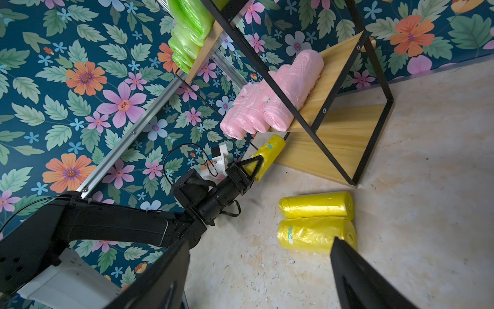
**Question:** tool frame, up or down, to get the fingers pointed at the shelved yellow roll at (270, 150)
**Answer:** down

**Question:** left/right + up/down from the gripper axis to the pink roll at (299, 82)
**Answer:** 6.9 centimetres right, 5.5 centimetres up

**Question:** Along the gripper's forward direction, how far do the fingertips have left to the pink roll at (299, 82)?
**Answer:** 23.5 centimetres

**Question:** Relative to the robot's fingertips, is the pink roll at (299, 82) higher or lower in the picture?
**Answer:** higher

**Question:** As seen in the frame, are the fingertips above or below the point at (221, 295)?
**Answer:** above

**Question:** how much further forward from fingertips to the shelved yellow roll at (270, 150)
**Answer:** 34.4 centimetres

